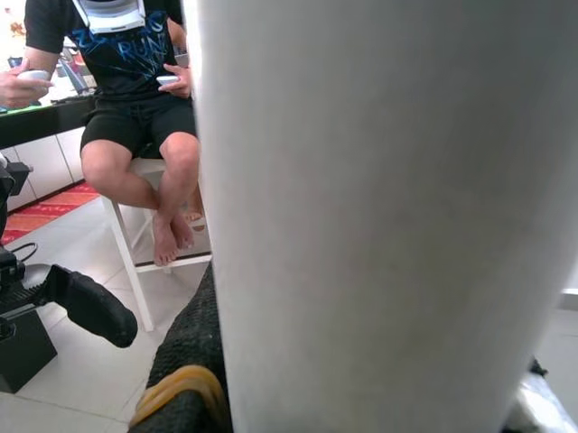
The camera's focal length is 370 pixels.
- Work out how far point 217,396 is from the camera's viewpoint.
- about 6 cm
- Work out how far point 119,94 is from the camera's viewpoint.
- about 105 cm
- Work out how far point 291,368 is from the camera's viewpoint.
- about 5 cm
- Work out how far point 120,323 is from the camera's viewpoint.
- about 23 cm
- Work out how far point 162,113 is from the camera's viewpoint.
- about 107 cm
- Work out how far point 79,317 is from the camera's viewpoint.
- about 24 cm
